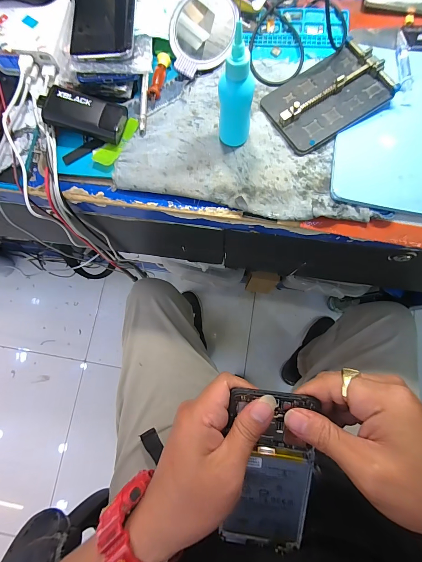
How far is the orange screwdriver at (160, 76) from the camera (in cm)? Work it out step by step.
Opposite edges: (165, 52), (153, 100)
Physical size across the line of sight ≈ 6.0 cm
Apparent size = √((165 - 153)² + (100 - 52)²) = 49 px
Focal length ≈ 280 px
Distance from the camera = focal length · physical size / apparent size = 280 · 6.0 / 49 = 34.3 cm
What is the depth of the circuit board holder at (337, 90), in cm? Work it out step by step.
Opposite edges: (278, 132), (384, 61)
Physical size across the line of sight ≈ 14.6 cm
Apparent size = √((384 - 278)² + (132 - 61)²) = 128 px
Distance from the camera = focal length · physical size / apparent size = 280 · 14.6 / 128 = 31.9 cm
